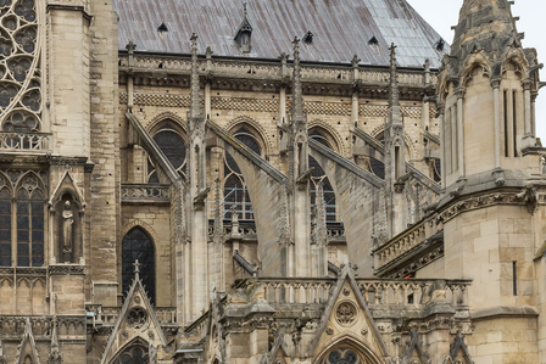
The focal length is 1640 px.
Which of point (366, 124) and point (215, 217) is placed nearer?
point (215, 217)

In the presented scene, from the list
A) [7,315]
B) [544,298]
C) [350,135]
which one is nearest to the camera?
[544,298]

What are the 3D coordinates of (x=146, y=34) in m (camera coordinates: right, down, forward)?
(-4.65, -5.44, 60.51)

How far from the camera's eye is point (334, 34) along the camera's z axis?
2526 inches

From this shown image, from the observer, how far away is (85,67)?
4753 centimetres

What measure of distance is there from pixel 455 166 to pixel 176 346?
9.11 metres

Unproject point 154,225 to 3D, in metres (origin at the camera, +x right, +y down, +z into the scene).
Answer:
(-3.70, 1.37, 51.25)

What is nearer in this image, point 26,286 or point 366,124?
point 26,286

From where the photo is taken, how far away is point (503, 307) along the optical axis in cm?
2961

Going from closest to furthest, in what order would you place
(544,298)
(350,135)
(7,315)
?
(544,298)
(7,315)
(350,135)

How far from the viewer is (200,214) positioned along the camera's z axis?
4629 cm

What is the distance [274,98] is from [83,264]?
1582cm

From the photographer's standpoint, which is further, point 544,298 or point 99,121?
point 99,121

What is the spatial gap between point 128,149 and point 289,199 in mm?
9779

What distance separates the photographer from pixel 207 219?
46817 millimetres

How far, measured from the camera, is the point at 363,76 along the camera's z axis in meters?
60.5

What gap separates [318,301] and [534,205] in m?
4.34

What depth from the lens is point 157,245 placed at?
5113cm

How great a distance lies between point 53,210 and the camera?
45.6 meters

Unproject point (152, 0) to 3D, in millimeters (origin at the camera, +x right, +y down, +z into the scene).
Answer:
(-4615, -6982, 63006)

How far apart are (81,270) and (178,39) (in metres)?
17.3

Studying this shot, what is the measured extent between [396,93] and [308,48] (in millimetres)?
13215

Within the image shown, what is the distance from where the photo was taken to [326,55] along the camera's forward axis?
206 ft
